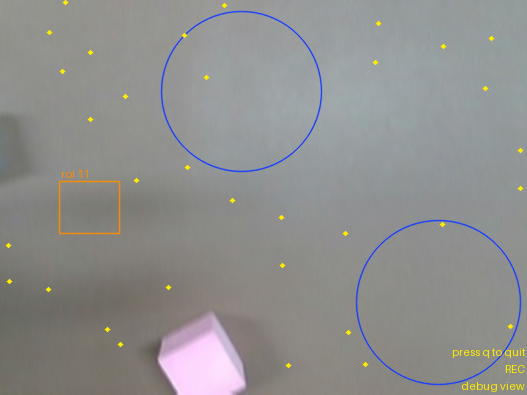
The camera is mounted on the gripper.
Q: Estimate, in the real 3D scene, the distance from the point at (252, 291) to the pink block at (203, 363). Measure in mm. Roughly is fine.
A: Approx. 97 mm
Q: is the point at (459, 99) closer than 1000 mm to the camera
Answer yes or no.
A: Yes
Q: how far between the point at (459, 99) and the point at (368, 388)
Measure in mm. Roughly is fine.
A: Approx. 306 mm
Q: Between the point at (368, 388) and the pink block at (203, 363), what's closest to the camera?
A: The pink block at (203, 363)
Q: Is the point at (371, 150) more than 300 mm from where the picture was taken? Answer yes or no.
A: Yes
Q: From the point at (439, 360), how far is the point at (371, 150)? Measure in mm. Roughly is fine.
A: Approx. 228 mm
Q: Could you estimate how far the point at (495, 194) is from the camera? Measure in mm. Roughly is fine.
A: Approx. 583 mm
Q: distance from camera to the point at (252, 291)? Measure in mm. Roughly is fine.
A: Approx. 579 mm
